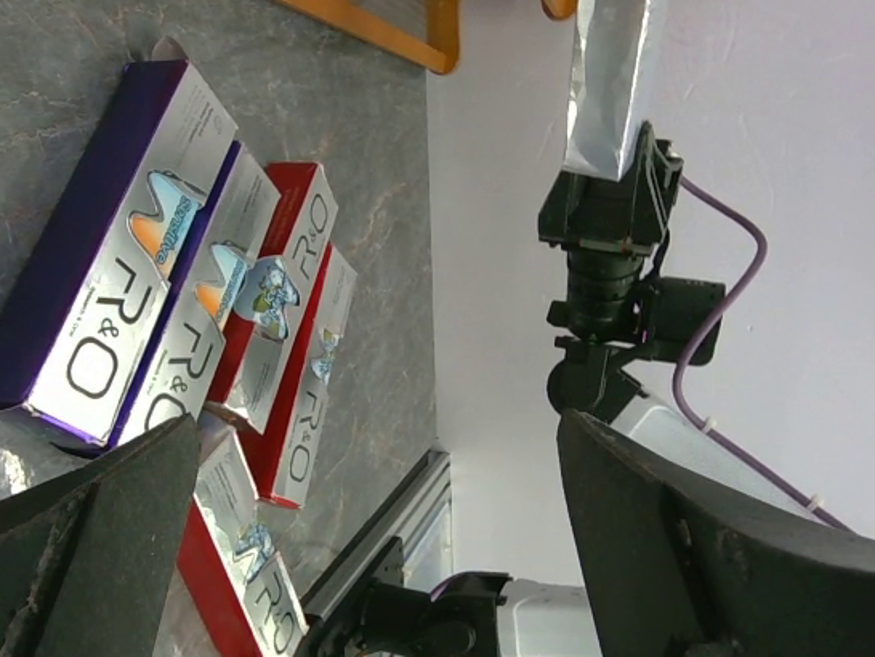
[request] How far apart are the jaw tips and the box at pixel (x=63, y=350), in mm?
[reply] 166 mm
